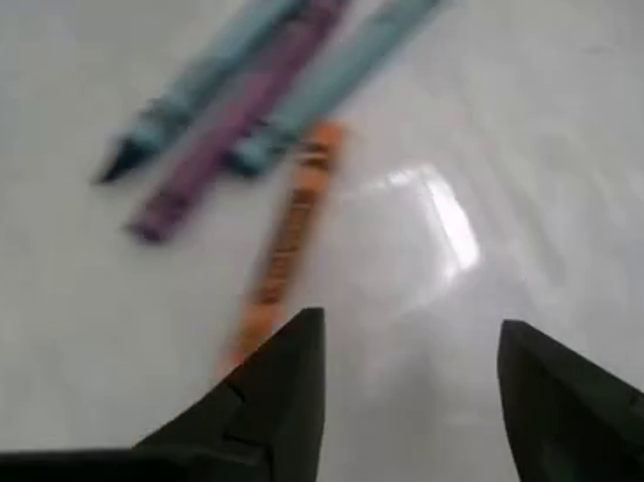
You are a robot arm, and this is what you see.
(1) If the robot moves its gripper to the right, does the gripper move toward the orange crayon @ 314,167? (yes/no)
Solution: No
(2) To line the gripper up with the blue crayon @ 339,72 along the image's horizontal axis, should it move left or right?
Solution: Left
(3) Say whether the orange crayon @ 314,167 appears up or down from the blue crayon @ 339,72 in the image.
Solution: Down
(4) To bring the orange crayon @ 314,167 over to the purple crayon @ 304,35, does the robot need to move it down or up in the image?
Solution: Up
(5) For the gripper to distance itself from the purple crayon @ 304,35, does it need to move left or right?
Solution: Right
